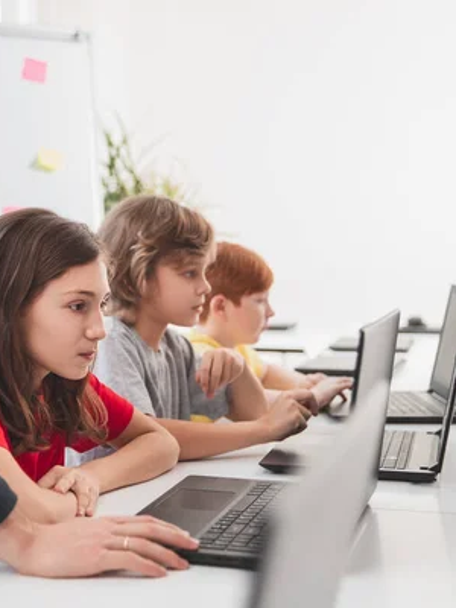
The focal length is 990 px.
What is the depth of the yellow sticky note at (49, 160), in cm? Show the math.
Endpoints: (32, 160), (62, 160)
Real size ~ 10.4 cm
Apparent size = 62 - 32 = 30 px
Depth = focal length * real size / apparent size = 990 * 10.4 / 30 = 343.2 cm
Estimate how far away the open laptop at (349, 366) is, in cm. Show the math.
Endpoints: (298, 365), (400, 364)
Real size ~ 30.2 cm
Apparent size = sqrt((400 - 298)**2 + (365 - 364)**2) = 102 px
Depth = focal length * real size / apparent size = 990 * 30.2 / 102 = 293.1 cm
